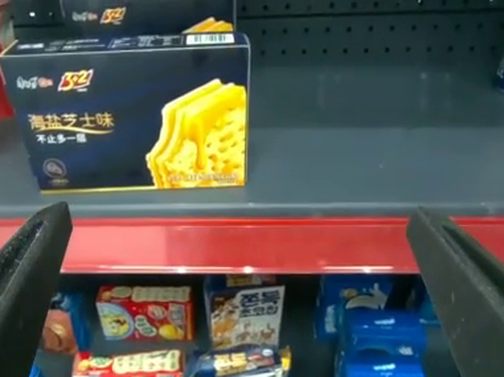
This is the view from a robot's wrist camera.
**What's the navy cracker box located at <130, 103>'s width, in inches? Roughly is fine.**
4 inches

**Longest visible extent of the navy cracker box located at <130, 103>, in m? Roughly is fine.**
0.16 meters

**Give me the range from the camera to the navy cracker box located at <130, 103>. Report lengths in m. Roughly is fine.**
0.29 meters

